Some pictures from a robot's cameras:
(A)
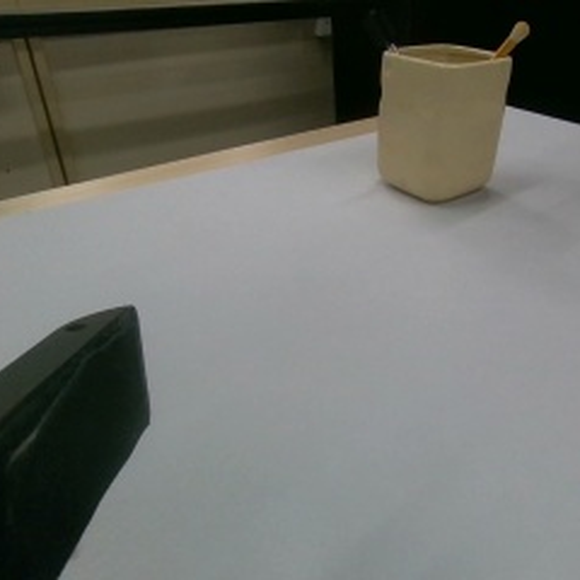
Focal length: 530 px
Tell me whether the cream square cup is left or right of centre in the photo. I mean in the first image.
Right
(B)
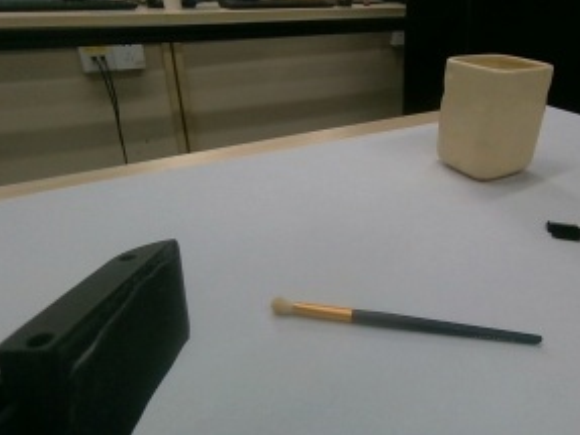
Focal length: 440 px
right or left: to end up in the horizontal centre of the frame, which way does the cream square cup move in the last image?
Left
